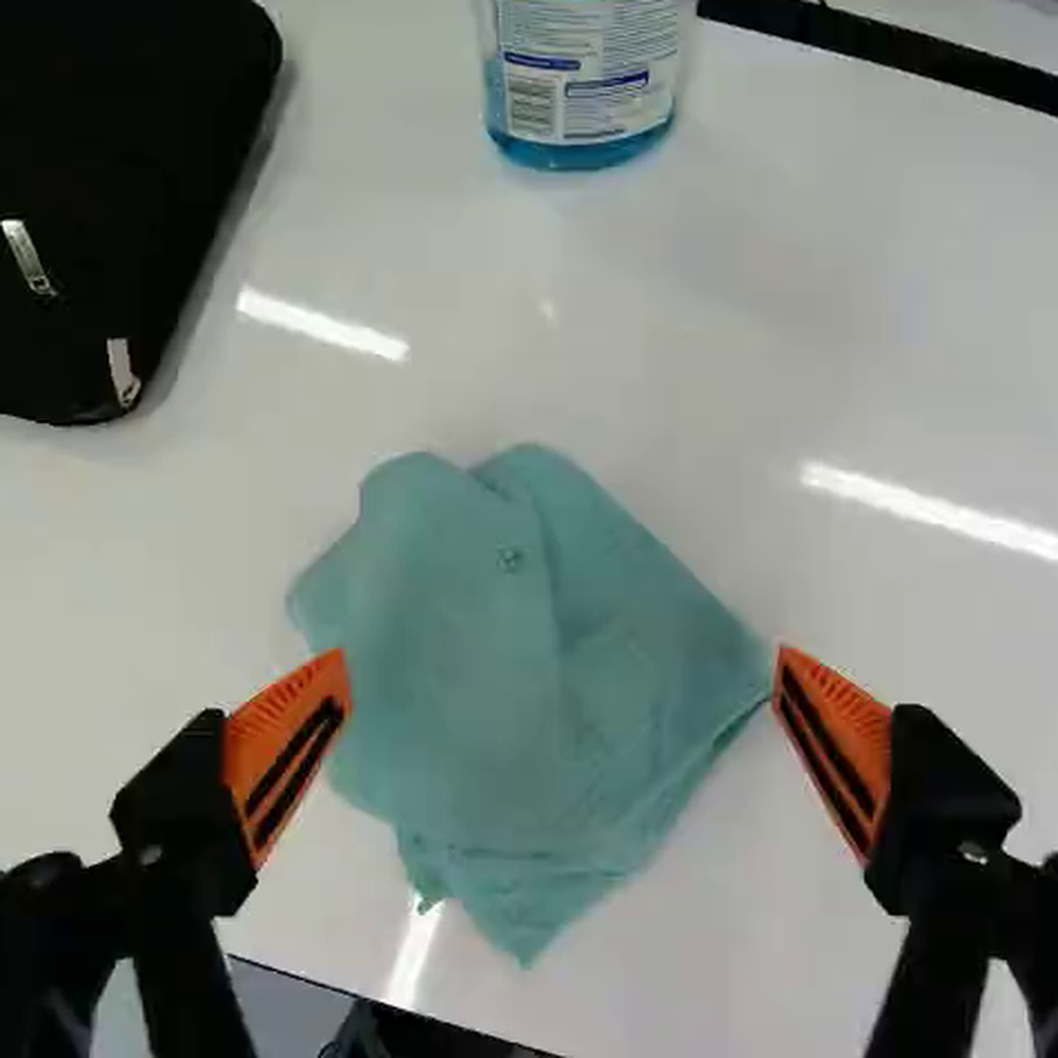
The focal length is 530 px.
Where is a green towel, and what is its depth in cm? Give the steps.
Location: (551, 680)
Endpoints: (370, 809), (643, 531)
Size in the image = √((643 − 370)² + (809 − 531)²) = 390 px
Physical size ≈ 18.4 cm
Depth = focal length × physical size ÷ size in the image = 530 × 18.4 ÷ 390 = 25.0 cm
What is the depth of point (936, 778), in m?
0.109
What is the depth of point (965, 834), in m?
0.105
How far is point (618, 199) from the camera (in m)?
0.320
